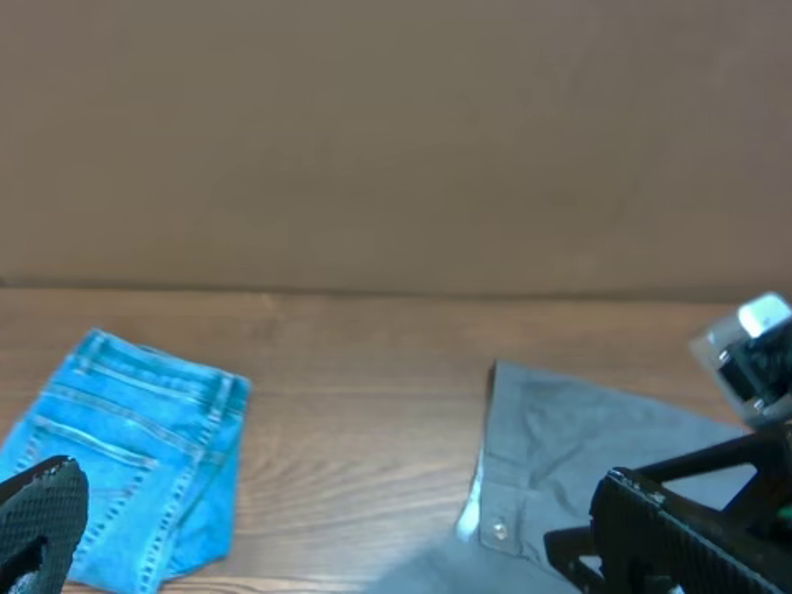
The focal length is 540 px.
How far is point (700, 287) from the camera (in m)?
0.777
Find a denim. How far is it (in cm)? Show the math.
Position in the image: (137, 411)
Endpoints: (11, 429), (234, 503)
Span in pixels = sqrt((234 - 11)**2 + (503 - 429)**2) = 235 px
Actual span ~ 24.7 cm
Distance = focal length * actual span / span in pixels = 540 * 24.7 / 235 = 56.8 cm
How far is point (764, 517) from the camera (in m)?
0.178
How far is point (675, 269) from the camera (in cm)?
74.0
